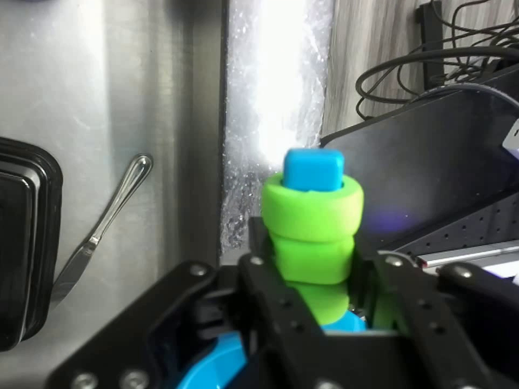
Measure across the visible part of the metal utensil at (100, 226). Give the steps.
Real size ≈ 19.5 cm
Endpoints: (50, 303), (147, 155)
Apparent size = sqrt((147 - 50)^2 + (303 - 155)^2) = 177 px
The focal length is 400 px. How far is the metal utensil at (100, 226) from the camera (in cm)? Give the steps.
Distance = focal length * real size / apparent size = 400 * 19.5 / 177 = 44.1 cm
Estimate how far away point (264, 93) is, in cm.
30.0
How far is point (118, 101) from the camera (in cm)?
39.7
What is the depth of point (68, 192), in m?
0.41
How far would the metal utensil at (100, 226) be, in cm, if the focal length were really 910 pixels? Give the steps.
Distance = focal length * real size / apparent size = 910 * 19.5 / 177 = 100.3 cm
